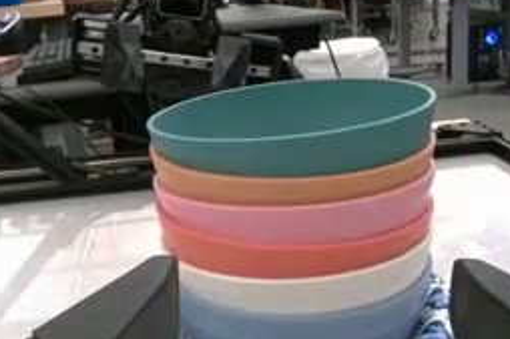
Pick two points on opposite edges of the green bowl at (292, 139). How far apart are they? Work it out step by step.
Physical size ≈ 12.7 cm
Edges: (151, 135), (430, 122)
Size in the image = √((430 − 151)² + (135 − 122)²) = 279 px
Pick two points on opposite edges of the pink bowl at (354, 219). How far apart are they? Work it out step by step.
Physical size ≈ 12.6 cm
Edges: (166, 214), (429, 200)
Size in the image = √((429 − 166)² + (214 − 200)²) = 263 px
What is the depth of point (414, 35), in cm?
477.6
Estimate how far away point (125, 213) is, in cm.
71.6
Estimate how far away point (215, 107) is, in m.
0.376
